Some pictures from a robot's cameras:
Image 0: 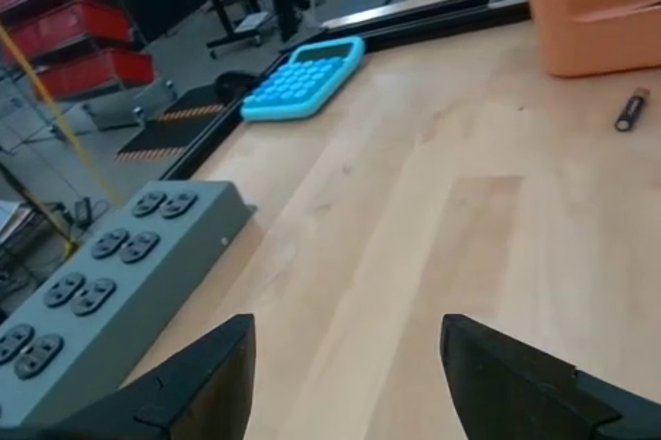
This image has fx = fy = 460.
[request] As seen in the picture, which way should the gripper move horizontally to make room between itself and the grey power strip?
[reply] right
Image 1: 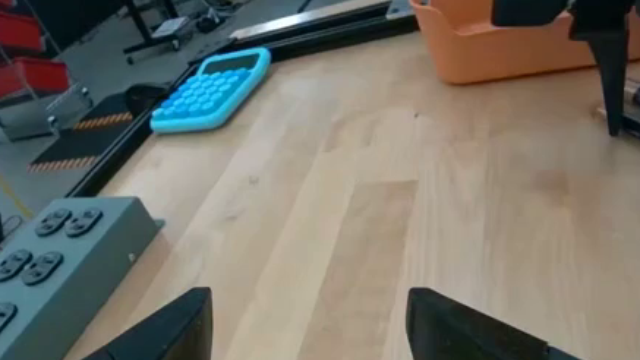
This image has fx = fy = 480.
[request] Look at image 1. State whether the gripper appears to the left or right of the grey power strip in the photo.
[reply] right
